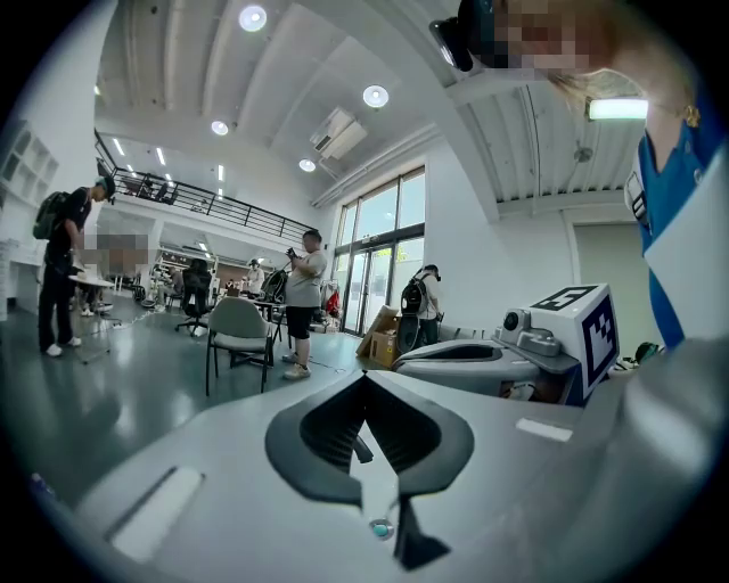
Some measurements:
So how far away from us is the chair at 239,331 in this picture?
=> Approximately 103 centimeters
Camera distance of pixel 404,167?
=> Approximately 389 centimeters
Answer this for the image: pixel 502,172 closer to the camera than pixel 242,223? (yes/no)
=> Yes
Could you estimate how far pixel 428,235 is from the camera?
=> Approximately 307 centimeters
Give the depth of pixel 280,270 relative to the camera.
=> Approximately 190 centimeters
